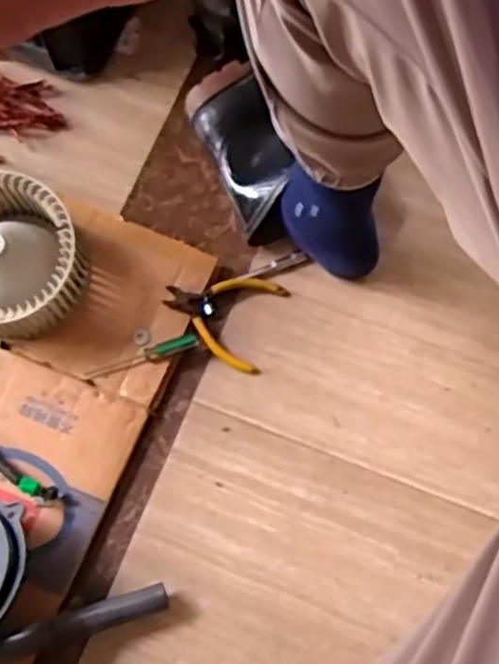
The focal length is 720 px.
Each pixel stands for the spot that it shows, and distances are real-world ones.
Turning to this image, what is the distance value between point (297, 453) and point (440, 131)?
0.38 metres

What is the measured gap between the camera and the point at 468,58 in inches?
14.07

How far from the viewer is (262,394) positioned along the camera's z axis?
72.6cm

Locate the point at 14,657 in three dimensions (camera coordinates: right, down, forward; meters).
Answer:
(-0.217, 0.300, 0.632)

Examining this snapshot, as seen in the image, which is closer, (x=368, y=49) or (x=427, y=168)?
(x=368, y=49)

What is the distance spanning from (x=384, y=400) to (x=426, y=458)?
7.2cm

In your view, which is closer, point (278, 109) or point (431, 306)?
point (278, 109)

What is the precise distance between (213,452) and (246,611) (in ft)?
0.52

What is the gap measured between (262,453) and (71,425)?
0.623ft

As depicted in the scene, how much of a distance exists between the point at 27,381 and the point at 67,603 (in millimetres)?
221

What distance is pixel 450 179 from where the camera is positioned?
424mm

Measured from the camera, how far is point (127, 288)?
75.0 cm

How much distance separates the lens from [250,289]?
0.76 meters

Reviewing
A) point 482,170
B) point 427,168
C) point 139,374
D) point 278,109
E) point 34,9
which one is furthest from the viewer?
point 139,374

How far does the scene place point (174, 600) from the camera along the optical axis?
659 millimetres

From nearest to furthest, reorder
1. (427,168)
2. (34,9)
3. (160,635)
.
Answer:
(34,9), (427,168), (160,635)

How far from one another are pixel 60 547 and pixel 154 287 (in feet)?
0.90

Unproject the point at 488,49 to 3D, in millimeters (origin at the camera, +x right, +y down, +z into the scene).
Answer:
(111, -129, 352)

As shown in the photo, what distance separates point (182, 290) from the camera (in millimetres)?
745

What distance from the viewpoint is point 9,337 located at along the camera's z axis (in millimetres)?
726

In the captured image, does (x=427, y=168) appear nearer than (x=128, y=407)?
Yes

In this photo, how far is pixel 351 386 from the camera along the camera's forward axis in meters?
0.73

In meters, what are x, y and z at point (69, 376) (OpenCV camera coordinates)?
(-0.178, 0.046, 0.719)
